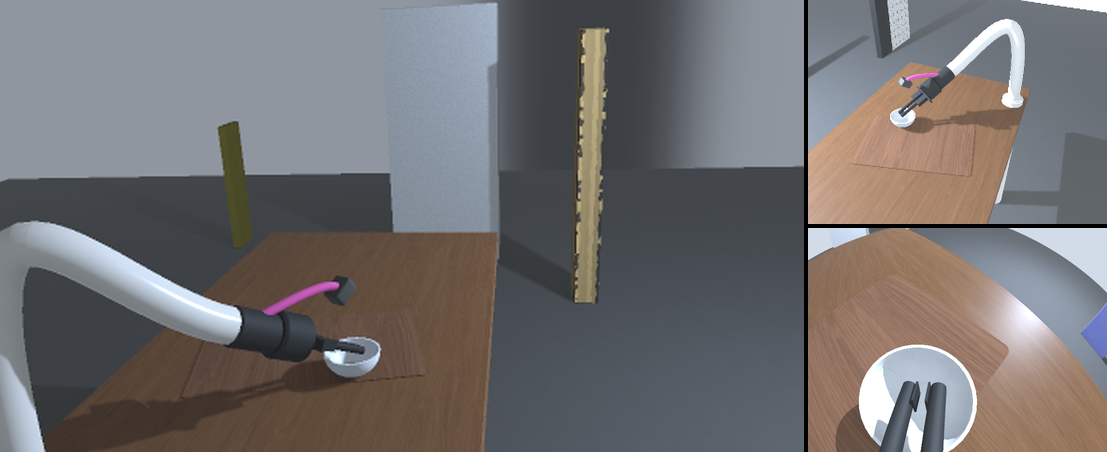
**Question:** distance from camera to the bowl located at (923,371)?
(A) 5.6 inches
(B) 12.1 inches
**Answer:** A

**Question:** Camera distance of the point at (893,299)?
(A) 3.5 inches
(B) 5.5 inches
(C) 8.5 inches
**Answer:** C

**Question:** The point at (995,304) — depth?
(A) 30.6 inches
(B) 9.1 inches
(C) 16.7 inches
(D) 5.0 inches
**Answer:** B

